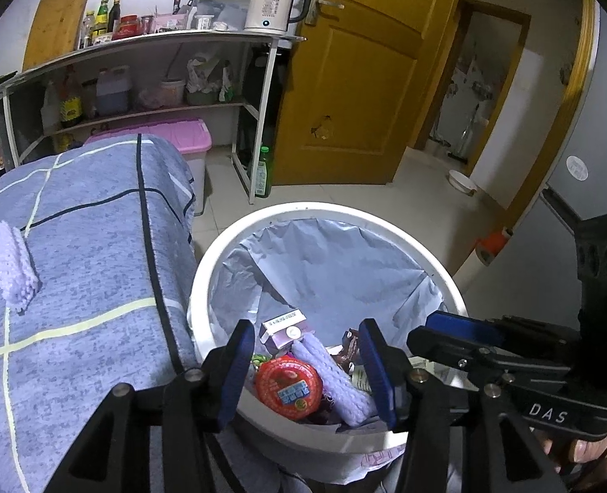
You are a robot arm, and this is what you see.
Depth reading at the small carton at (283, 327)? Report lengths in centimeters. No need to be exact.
It's roughly 27 centimetres from the lens.
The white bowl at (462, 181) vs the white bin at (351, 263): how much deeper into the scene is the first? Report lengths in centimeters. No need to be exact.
Depth difference is 161 centimetres.
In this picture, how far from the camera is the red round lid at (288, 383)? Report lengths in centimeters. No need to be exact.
I'd estimate 16 centimetres.
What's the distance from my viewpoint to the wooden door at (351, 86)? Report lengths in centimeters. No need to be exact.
Depth: 102 centimetres.
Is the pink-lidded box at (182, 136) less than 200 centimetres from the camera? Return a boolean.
True
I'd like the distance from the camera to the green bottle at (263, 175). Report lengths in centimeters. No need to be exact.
Roughly 108 centimetres.
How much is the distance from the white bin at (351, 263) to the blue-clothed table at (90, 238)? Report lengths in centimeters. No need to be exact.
Roughly 29 centimetres.
